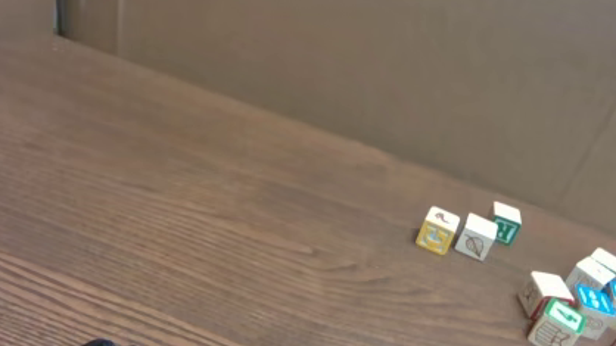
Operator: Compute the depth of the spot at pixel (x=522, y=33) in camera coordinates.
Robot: about 53.5 centimetres
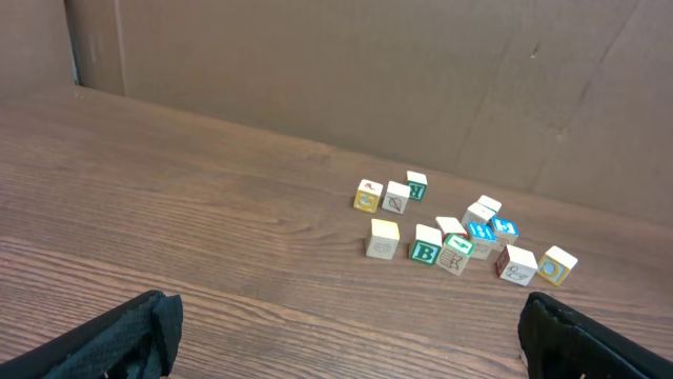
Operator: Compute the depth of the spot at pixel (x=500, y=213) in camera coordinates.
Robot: about 53.4 centimetres
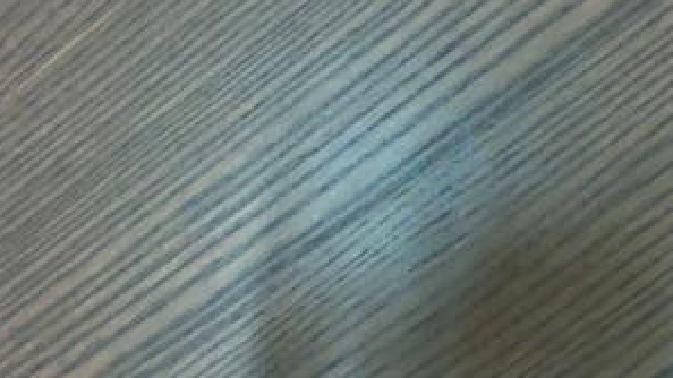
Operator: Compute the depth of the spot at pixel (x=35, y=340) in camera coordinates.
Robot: about 21.6 centimetres
